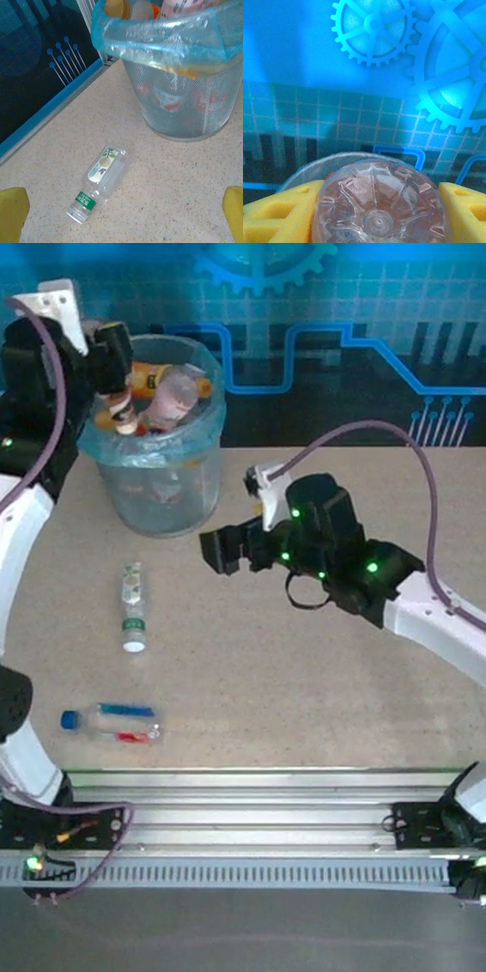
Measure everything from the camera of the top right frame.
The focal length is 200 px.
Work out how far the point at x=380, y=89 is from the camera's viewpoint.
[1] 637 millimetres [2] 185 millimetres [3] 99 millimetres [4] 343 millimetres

4

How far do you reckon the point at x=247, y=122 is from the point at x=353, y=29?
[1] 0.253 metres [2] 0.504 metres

1

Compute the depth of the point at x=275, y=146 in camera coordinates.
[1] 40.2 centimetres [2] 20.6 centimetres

1

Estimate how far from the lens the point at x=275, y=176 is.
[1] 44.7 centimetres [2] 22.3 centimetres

1

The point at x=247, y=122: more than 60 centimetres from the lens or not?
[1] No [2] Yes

1

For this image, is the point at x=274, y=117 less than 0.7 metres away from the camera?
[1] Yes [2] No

1

